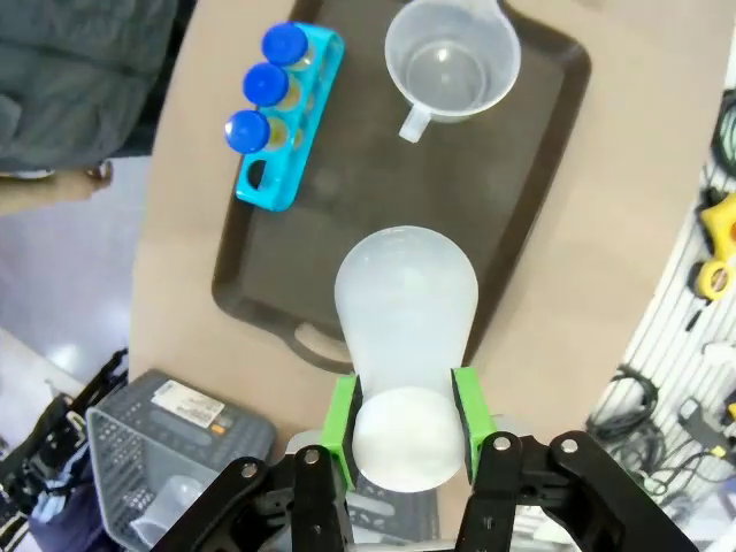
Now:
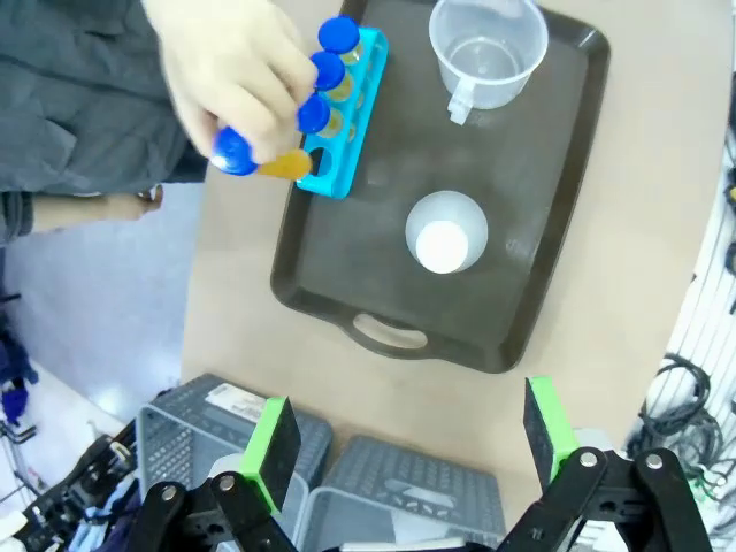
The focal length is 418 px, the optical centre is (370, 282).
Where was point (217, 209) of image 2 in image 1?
[159, 208]
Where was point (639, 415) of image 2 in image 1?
[586, 422]
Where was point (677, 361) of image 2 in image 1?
[626, 372]
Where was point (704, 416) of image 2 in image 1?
[649, 426]
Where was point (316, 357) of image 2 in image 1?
[259, 361]
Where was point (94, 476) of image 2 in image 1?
[53, 445]
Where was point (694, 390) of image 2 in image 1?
[641, 400]
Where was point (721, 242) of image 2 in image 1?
[685, 260]
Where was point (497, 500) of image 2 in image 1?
[434, 509]
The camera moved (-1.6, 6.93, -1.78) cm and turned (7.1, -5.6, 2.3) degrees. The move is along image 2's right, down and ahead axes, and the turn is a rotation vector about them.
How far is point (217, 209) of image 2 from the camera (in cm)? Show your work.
In image 1: (159, 208)
Lens distortion: too large to triangulate
Depth by eye ≈ 48.7 cm
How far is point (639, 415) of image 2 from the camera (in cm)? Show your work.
In image 1: (586, 422)
Lens distortion: too large to triangulate
Depth by eye ≈ 53.1 cm
